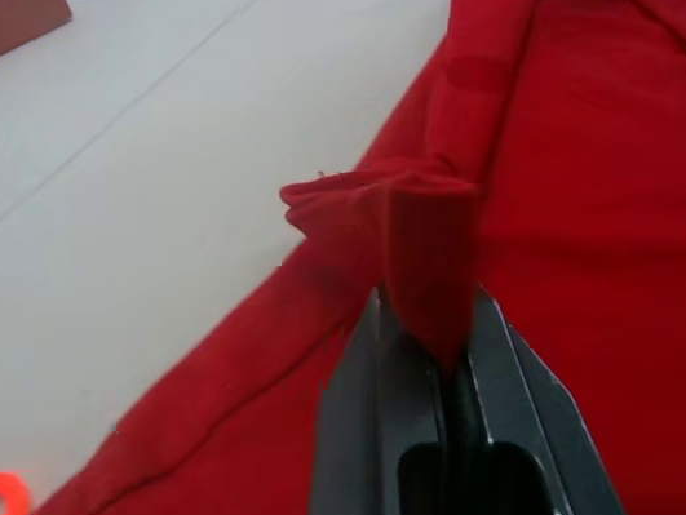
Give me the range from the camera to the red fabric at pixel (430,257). ~6.4 centimeters
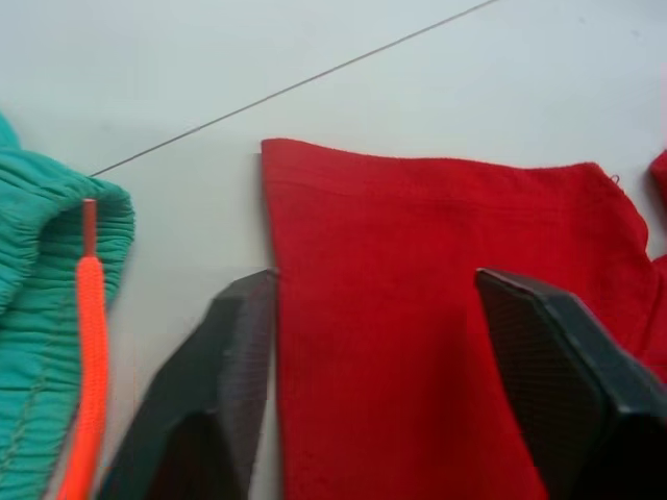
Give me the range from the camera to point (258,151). ~12.3 centimeters
